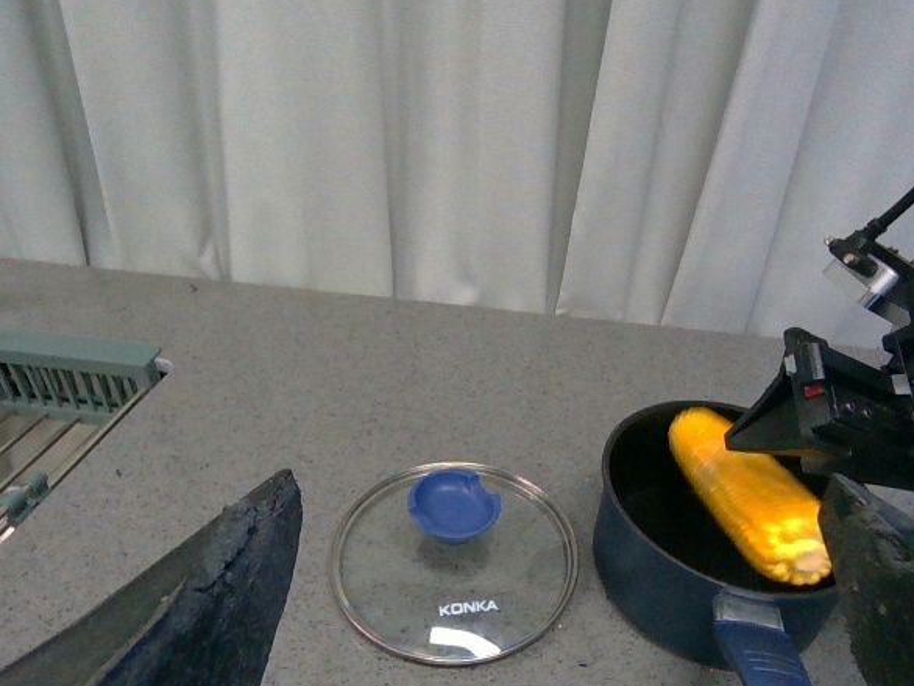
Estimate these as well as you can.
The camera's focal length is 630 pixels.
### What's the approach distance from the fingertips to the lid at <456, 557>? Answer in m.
Approx. 0.228 m

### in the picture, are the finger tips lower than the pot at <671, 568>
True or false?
False

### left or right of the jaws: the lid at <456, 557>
Left

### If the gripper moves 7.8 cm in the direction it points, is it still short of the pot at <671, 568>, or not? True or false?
True

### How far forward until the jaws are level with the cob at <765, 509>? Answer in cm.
Approx. 17.4 cm

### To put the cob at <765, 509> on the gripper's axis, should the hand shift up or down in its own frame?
Down

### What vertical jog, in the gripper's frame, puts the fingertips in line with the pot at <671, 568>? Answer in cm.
Down by 18.7 cm

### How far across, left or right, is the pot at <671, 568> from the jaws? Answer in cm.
Right by 8.3 cm

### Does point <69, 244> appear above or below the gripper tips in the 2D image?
Above

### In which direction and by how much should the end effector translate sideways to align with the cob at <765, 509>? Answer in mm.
Right by 133 mm

